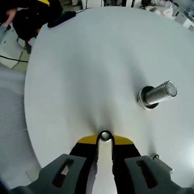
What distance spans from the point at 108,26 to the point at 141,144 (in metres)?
0.267

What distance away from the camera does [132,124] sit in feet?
0.384

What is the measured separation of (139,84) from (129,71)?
0.090ft

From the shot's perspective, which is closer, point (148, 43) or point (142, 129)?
point (142, 129)

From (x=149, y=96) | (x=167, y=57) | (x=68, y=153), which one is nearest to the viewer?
(x=149, y=96)

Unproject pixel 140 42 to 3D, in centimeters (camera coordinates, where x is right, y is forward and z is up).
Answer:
(9.6, 14.8, 12.6)

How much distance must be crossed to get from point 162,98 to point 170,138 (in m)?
0.105

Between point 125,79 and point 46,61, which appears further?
point 46,61

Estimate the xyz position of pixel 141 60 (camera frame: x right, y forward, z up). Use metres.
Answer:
(0.083, 0.137, 0.071)

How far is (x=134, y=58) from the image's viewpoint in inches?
5.48

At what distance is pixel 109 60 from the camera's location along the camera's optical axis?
0.465 ft

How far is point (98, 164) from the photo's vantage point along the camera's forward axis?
0.108 metres

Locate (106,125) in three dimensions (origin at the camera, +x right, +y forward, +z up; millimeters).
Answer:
(14, 121, -42)

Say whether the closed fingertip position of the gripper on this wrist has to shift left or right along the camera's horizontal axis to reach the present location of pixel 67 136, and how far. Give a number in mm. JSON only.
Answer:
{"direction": "left", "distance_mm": 60}

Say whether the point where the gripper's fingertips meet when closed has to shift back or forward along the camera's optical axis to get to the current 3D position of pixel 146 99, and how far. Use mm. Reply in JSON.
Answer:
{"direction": "back", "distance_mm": 20}

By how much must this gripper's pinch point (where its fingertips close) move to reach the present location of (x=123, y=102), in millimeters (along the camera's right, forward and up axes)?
(29, 1, 56)

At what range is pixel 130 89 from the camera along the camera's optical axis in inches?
5.05

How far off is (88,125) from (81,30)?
221mm

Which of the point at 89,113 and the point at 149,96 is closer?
the point at 149,96

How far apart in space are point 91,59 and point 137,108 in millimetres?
114

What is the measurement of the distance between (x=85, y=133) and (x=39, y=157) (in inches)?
5.00

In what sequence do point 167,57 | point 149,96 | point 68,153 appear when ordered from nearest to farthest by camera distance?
point 149,96, point 68,153, point 167,57

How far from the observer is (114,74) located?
13.5cm

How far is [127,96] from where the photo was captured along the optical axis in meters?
0.126

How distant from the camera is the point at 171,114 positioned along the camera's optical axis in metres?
0.111

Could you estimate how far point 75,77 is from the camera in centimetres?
14.0

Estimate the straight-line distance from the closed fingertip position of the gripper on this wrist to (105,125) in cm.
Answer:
2.2
